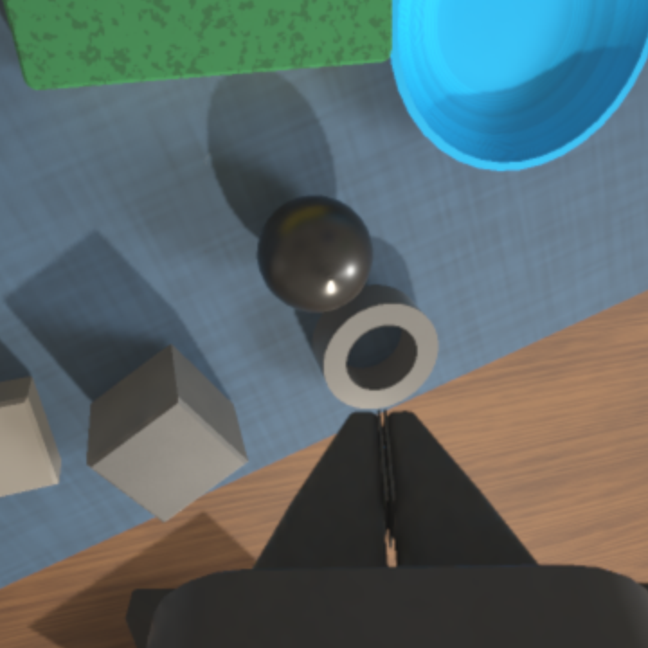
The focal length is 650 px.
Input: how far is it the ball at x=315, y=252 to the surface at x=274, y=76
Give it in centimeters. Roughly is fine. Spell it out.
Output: six centimetres
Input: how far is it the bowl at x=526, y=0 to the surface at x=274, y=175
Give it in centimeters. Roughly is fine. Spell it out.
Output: eleven centimetres
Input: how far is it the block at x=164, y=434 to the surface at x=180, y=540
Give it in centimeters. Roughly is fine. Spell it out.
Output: ten centimetres
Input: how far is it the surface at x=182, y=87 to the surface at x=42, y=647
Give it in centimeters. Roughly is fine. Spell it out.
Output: twenty-eight centimetres
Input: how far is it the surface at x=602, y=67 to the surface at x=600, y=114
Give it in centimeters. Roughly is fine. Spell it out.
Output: two centimetres
